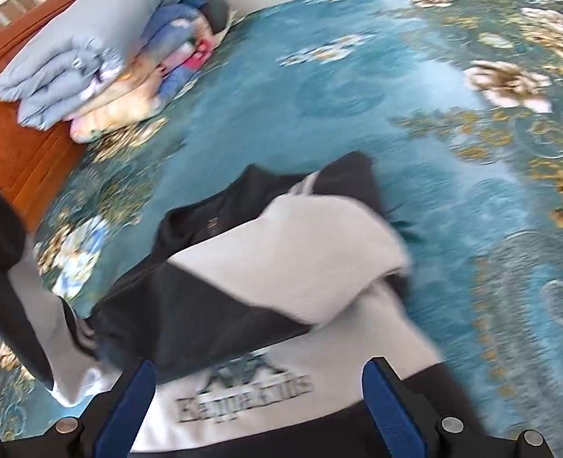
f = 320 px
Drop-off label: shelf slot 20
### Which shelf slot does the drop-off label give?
Shelf slot 20

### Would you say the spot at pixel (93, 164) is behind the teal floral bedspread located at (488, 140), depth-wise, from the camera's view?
Yes.

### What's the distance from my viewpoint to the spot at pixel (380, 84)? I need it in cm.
45.1 cm.

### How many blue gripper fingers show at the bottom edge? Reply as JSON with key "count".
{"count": 2}

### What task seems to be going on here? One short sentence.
A sweatshirt is being folded on a bed.

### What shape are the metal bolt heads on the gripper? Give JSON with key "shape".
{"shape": "round"}

